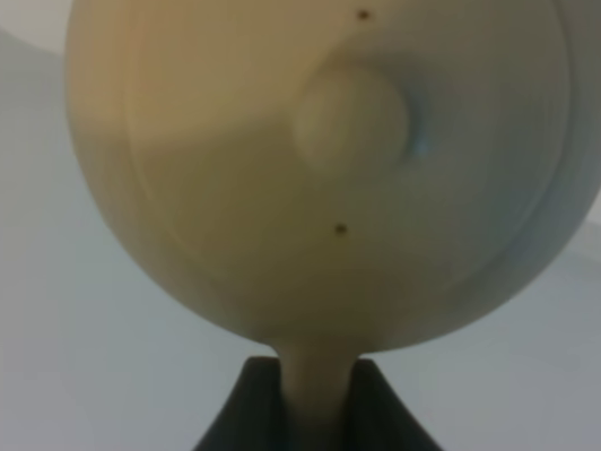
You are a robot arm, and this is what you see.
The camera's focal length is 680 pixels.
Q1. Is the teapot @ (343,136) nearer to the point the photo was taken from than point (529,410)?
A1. Yes

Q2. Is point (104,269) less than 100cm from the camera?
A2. Yes

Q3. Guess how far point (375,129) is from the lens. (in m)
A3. Point (375,129) sits about 0.10m away.

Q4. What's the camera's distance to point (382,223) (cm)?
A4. Looks like 11cm.

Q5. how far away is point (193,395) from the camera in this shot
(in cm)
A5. I'd say 43cm.

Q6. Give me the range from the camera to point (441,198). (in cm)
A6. Depth: 11cm.

